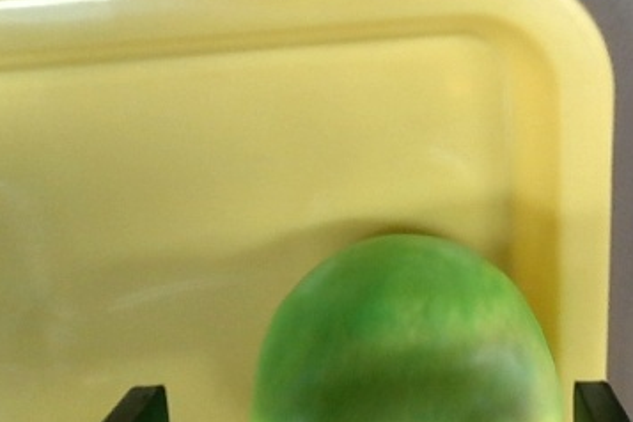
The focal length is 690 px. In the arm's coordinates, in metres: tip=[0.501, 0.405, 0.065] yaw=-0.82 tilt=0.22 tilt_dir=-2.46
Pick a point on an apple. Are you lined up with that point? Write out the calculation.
Apple: at (408, 415)
Where the gripper would land: (372, 396)
Offset right in the image ≈ 0.009 m
Offset up in the image ≈ -0.001 m
Image right, in the arm's axes = (cos(yaw), sin(yaw)) = (cos(-0.82), sin(-0.82)) = (0.682, -0.731)
Image up, in the arm's axes = (-sin(yaw), cos(yaw)) = (0.731, 0.682)
Move = offset right * image right + offset up * image up = 0.009 * (0.682, -0.731) + (-0.001) * (0.731, 0.682) = (0.005, -0.007) m
Goal = tip + move = (0.501, 0.405) + (0.005, -0.007) = (0.506, 0.398) m
Distance to move = sqrt(0.005^2 + (-0.007)^2) = 0.009 m
Lined up (within 0.02 m)? 0.009 < 0.02, so yes
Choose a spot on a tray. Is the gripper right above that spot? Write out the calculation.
Tray: at (203, 4)
Where the gripper would land: (372, 396)
Offset right in the image ≈ -0.041 m
Offset up in the image ≈ 0.088 m
Image right, in the arm's axes = (cos(yaw), sin(yaw)) = (cos(-0.82), sin(-0.82)) = (0.682, -0.731)
Image up, in the arm's axes = (-sin(yaw), cos(yaw)) = (0.731, 0.682)
Move = offset right * image right + offset up * image up = -0.041 * (0.682, -0.731) + 0.088 * (0.731, 0.682) = (0.036, 0.090) m
Goal = tip + move = (0.501, 0.405) + (0.036, 0.090) = (0.537, 0.495) m
Distance to move = sqrt(0.036^2 + 0.090^2) = 0.097 m
Lined up (within 0.02 m)? 0.097 >= 0.02, so no
